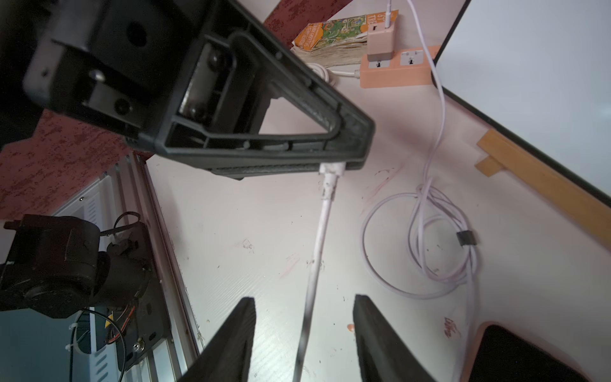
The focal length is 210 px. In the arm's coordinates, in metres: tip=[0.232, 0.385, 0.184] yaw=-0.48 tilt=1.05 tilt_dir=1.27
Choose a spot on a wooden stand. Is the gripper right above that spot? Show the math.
Wooden stand: pixel (546, 180)
Going straight down, the gripper lands at: (348, 324)
Error right in the picture ≈ 0.196 m
Error up in the picture ≈ 0.103 m
Picture right, in the arm's axes = (cos(yaw), sin(yaw)) = (cos(-0.48), sin(-0.48)) = (0.887, -0.462)
Picture up, in the arm's axes = (-sin(yaw), cos(yaw)) = (0.462, 0.887)
Move = error right · picture right + error up · picture up = 0.196 · (0.887, -0.462) + 0.103 · (0.462, 0.887) = (0.221, 0.001) m
Target = tip + move = (0.232, 0.385) + (0.221, 0.001) = (0.453, 0.386) m
Length of the move = √(0.221² + 0.001²) = 0.221 m
Lined up (within 0.02 m)? 0.221 ≥ 0.02, so no
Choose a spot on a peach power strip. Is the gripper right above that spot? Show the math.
Peach power strip: pixel (404, 70)
Going straight down, the gripper lands at: (348, 324)
Error right in the picture ≈ 0.129 m
Error up in the picture ≈ 0.332 m
Picture right, in the arm's axes = (cos(yaw), sin(yaw)) = (cos(-0.48), sin(-0.48)) = (0.887, -0.462)
Picture up, in the arm's axes = (-sin(yaw), cos(yaw)) = (0.462, 0.887)
Move = error right · picture right + error up · picture up = 0.129 · (0.887, -0.462) + 0.332 · (0.462, 0.887) = (0.268, 0.235) m
Target = tip + move = (0.232, 0.385) + (0.268, 0.235) = (0.500, 0.620) m
Length of the move = √(0.268² + 0.235²) = 0.356 m
Lined up (within 0.02 m)? 0.356 ≥ 0.02, so no
